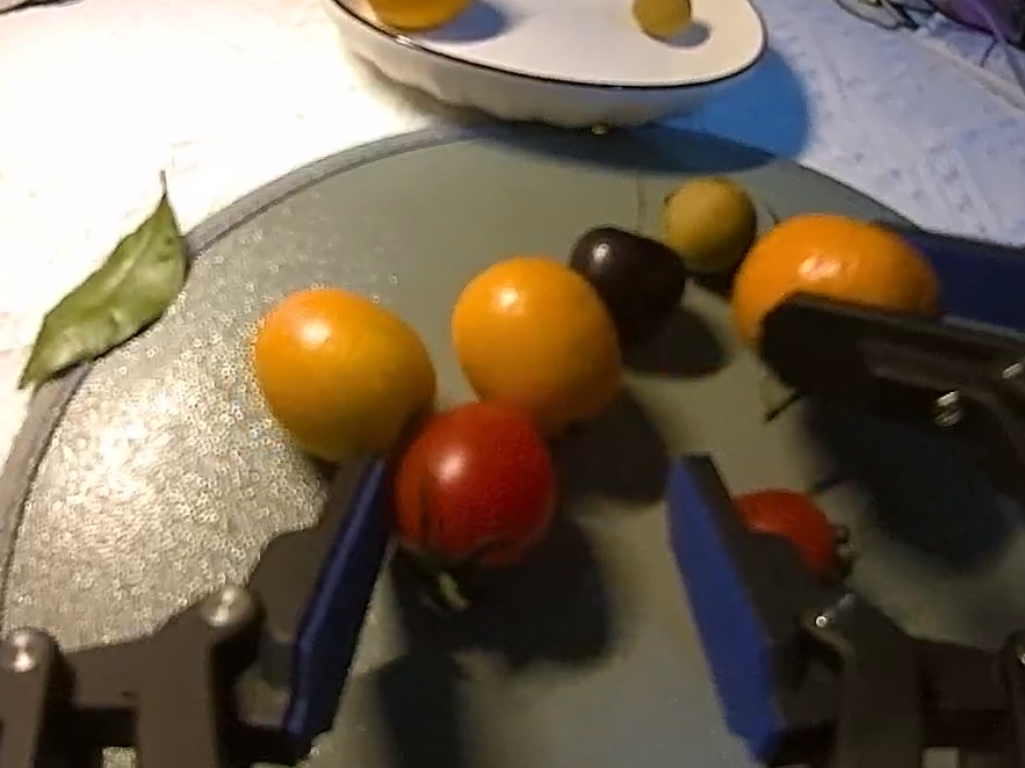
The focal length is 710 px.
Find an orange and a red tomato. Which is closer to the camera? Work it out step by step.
Orange: at (532, 335), depth ≈ 13.3 cm
Red tomato: at (474, 487), depth ≈ 11.1 cm
Depths: 11.1 < 13.3
Closer to the camera: red tomato
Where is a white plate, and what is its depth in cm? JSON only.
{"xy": [551, 48], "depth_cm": 26.3}
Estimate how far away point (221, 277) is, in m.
0.165
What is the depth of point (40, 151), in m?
0.185
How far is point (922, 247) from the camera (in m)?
0.141
